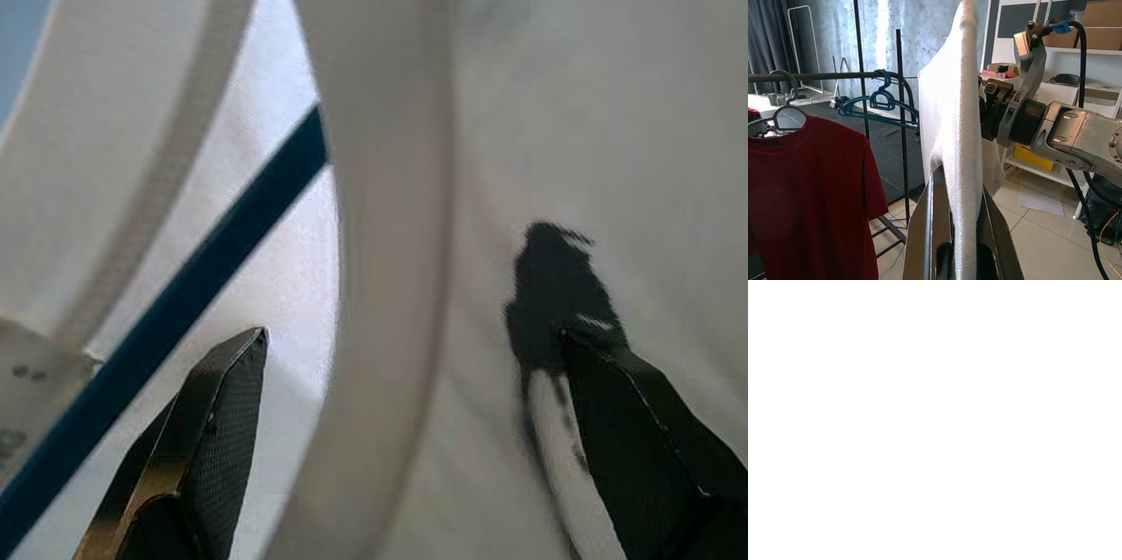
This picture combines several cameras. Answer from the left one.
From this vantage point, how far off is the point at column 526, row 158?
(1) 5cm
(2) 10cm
(2) 10cm
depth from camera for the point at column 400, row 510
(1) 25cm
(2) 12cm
(2) 12cm
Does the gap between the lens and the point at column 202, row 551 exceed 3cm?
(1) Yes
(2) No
(1) Yes
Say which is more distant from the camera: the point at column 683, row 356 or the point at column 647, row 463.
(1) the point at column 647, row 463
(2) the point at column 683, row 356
(2) the point at column 683, row 356
